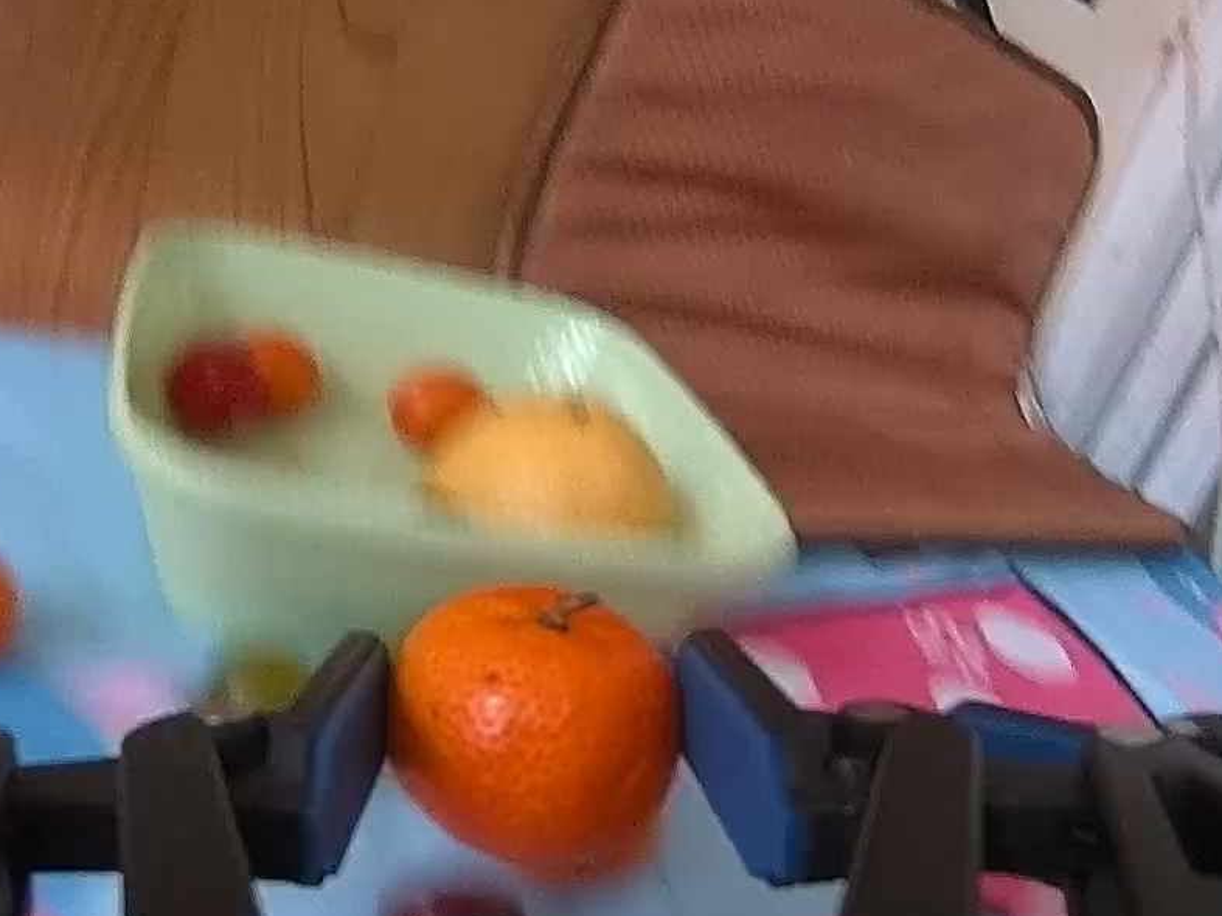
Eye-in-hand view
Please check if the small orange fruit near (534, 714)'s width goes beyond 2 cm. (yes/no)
Yes.
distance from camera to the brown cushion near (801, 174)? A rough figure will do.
55 cm.
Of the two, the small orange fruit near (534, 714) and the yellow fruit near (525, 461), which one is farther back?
The yellow fruit.
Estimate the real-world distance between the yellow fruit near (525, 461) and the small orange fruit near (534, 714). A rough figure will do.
16 cm.
